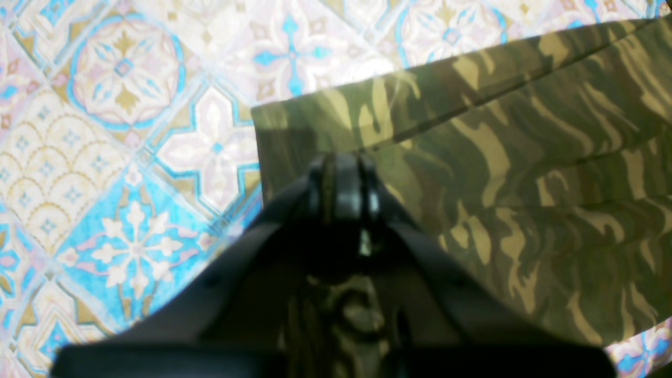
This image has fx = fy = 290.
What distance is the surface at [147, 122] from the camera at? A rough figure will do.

21 centimeters

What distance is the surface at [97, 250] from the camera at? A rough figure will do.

20 centimeters

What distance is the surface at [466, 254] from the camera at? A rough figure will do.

20 centimeters

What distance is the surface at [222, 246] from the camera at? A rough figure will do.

21 centimeters

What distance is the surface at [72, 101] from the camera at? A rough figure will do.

21 centimeters

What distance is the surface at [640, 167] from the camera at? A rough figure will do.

21 centimeters

